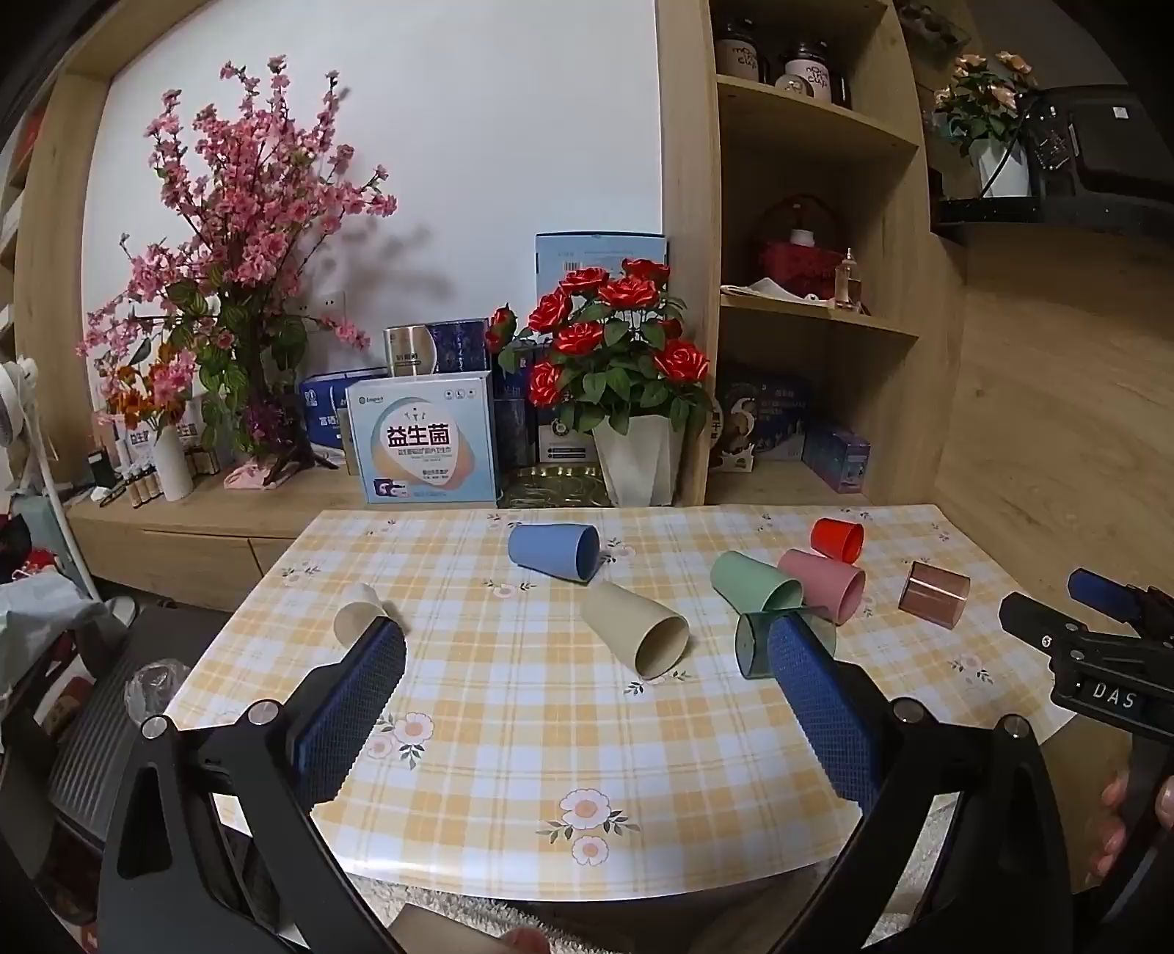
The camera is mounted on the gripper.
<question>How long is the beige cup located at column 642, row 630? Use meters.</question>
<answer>0.122</answer>
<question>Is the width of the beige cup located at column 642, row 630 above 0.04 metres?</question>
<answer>Yes.</answer>
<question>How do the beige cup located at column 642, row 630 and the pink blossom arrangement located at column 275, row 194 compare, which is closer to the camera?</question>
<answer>beige cup</answer>
